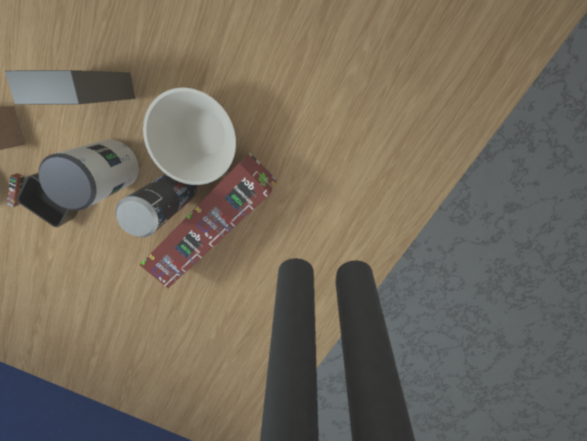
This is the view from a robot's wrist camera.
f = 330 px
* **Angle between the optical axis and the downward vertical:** 24°
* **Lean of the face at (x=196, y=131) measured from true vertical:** 90°
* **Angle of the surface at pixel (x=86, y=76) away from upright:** 0°
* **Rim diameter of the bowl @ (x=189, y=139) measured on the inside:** 0.11 m
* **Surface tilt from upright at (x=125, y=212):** 90°
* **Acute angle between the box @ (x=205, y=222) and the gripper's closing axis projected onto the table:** 45°
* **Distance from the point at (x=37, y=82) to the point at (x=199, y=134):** 0.19 m
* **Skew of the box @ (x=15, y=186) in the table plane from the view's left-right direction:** 64°
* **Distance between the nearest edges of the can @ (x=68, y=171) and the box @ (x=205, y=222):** 0.09 m
